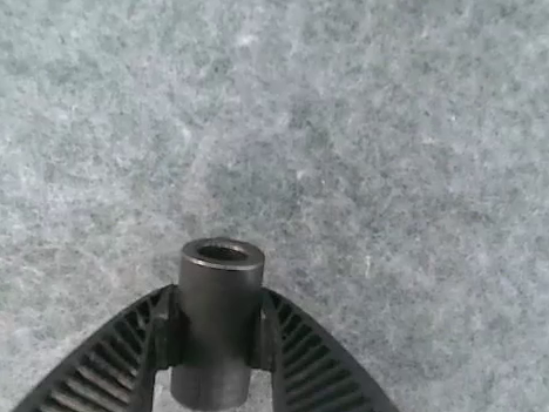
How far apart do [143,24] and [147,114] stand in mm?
23

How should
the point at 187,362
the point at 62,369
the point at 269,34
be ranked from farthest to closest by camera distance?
the point at 269,34
the point at 187,362
the point at 62,369

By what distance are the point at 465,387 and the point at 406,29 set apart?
9.9cm

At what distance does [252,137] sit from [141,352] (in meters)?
0.062

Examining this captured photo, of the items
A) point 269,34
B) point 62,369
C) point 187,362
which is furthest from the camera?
point 269,34

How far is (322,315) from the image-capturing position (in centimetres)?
14.2

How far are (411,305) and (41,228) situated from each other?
10.0cm

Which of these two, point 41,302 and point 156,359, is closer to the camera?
point 156,359

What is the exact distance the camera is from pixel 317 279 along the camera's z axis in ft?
0.464

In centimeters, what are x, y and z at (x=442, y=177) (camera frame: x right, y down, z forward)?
(4.5, -0.8, 14.5)

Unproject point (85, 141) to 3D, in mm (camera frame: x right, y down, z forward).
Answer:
(-48, -16, 133)

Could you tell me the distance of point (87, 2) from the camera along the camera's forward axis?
0.132 m

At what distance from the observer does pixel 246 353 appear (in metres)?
0.119

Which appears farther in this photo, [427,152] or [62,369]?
[427,152]

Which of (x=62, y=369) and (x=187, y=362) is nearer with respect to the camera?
(x=62, y=369)

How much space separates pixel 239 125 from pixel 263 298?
0.046 m

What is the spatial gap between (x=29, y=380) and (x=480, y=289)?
122 millimetres

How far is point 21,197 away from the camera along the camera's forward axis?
0.132 metres

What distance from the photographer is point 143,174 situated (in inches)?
5.32

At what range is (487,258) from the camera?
14.8 centimetres

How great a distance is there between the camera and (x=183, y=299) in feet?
0.379

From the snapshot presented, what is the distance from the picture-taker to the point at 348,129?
0.141 m

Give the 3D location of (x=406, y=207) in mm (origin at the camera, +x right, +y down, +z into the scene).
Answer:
(36, 0, 144)
